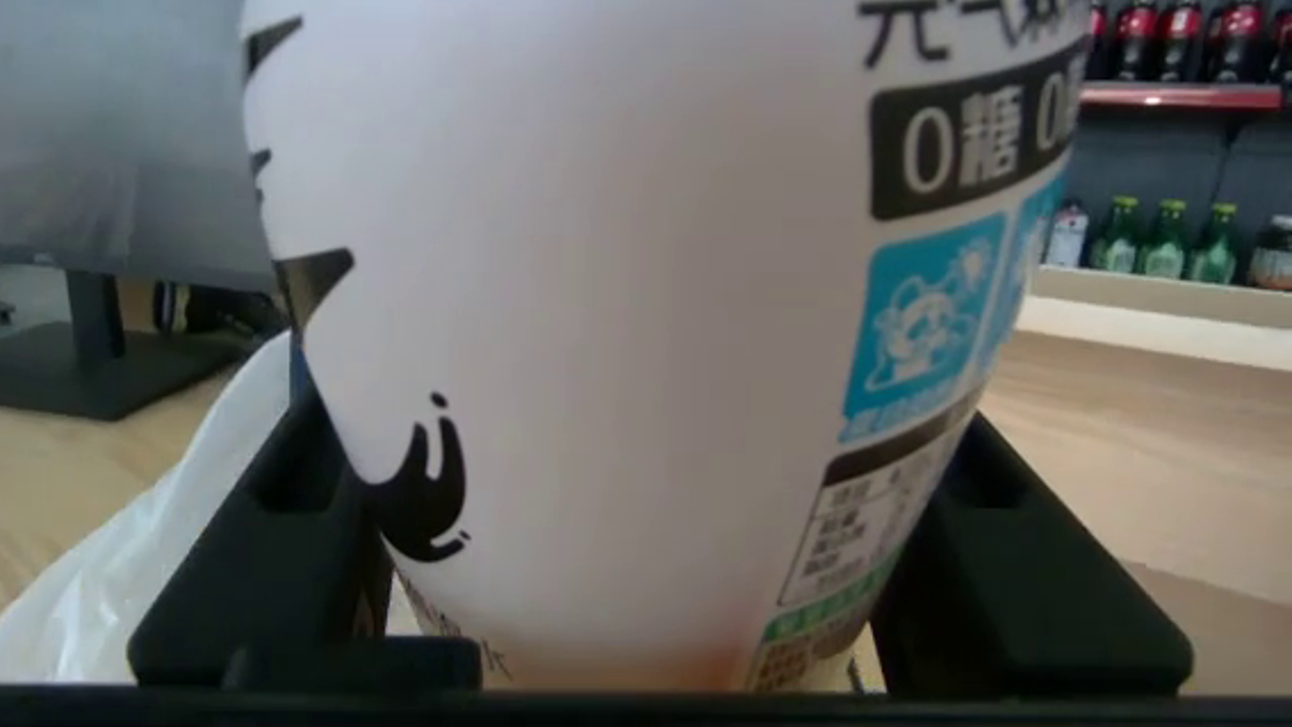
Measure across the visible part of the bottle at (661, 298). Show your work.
Real span: about 6.4 cm
Edges: (292, 298), (1021, 298)
Apparent span = 1021 - 292 = 729 px
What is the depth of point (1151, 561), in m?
0.450
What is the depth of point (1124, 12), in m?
1.665
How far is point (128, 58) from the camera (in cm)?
61.6
